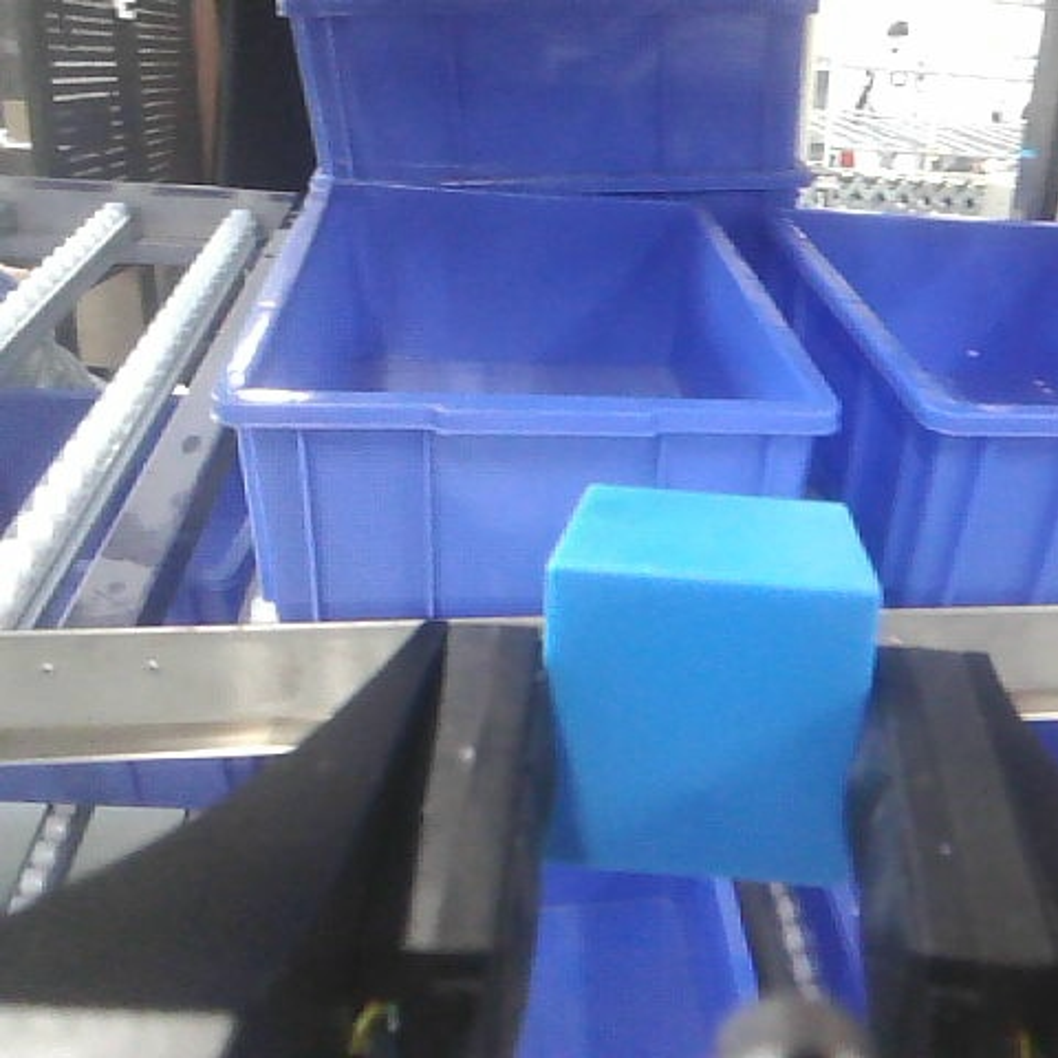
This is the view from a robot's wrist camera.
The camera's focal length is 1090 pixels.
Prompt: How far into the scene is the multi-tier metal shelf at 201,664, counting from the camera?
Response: About 63.5 centimetres.

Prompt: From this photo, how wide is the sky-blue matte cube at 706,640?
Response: About 3.2 centimetres.

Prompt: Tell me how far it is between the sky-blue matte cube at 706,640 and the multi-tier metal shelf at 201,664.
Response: About 60.6 centimetres.

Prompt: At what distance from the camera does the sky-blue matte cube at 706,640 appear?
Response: About 10.5 centimetres.

